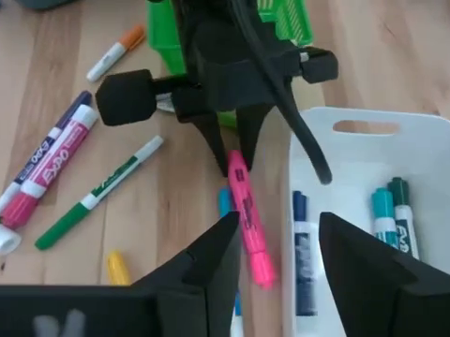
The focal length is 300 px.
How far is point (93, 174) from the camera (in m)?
0.27
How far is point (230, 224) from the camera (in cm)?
9.3
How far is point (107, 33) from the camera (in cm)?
33.3
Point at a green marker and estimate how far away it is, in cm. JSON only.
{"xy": [84, 206], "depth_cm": 25.3}
